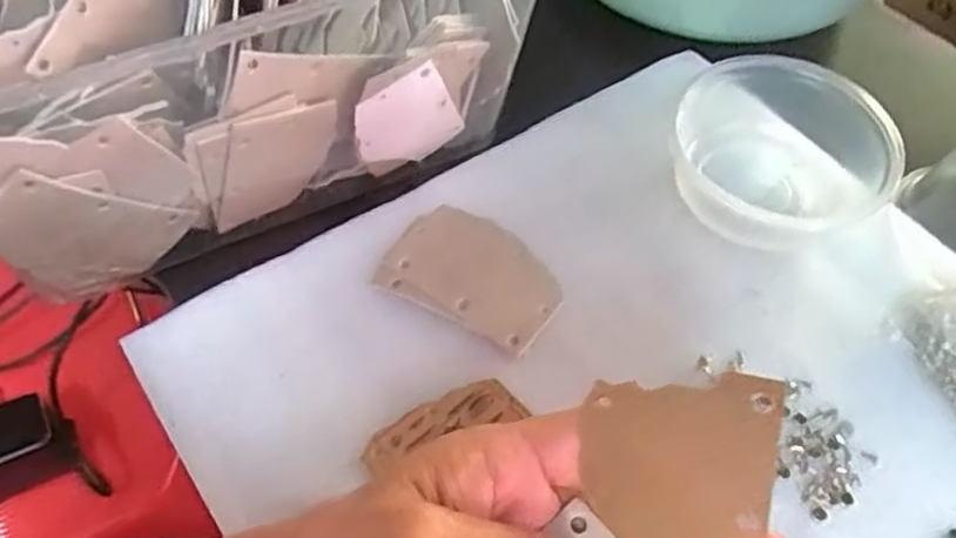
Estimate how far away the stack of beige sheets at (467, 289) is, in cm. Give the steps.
Edges: (399, 236), (555, 314)
Physical size: about 8.6 cm
Apparent size = sqrt((555 - 399)^2 + (314 - 236)^2) = 174 px
Focal length: about 780 px
Distance from the camera = focal length * physical size / apparent size = 780 * 8.6 / 174 = 38.6 cm
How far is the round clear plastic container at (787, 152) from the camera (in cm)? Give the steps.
Edges: (670, 149), (905, 149)
Physical size: about 12.3 cm
Apparent size = 905 - 670 = 235 px
Distance from the camera = focal length * physical size / apparent size = 780 * 12.3 / 235 = 40.8 cm
